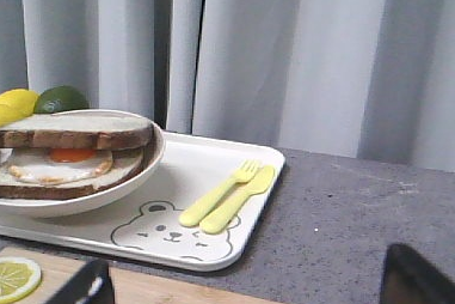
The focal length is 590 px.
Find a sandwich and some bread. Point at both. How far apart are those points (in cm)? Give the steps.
Sandwich: at (66, 157), depth ≈ 57.8 cm
Bread: at (38, 131), depth ≈ 56.2 cm
Gap in the image plane ≈ 3.3 cm
Depth gap = 57.8 - 56.2 = 1.6 cm
Distance = √(gap in the image plane² + depth gap²) = √(3.3² + 1.6²) = 3.7 cm
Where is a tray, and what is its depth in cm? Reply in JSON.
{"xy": [137, 226], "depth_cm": 56.1}
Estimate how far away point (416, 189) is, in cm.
67.2
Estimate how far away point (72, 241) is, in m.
0.517
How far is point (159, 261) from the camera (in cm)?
50.4
